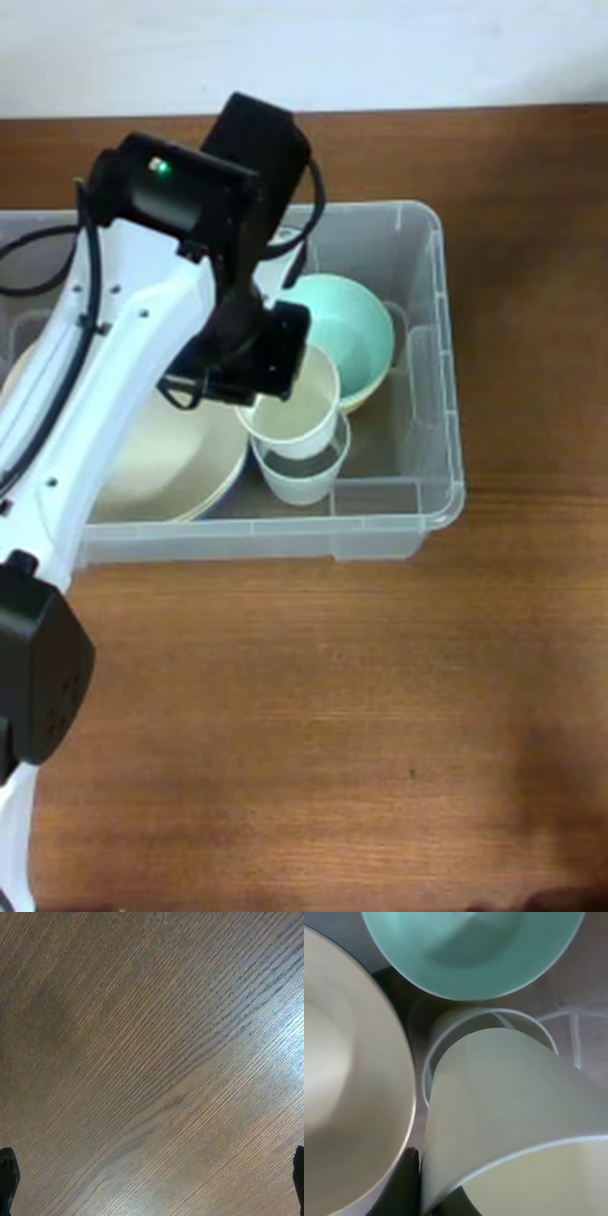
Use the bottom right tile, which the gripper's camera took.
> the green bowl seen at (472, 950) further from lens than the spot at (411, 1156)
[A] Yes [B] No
A
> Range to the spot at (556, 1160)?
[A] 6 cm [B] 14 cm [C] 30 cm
B
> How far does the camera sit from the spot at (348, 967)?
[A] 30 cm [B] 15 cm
B
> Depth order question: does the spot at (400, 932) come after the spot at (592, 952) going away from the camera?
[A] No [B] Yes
A
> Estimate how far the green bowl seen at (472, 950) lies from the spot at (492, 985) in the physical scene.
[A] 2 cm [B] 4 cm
B
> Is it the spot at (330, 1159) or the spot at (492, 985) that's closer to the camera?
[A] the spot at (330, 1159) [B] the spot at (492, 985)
B
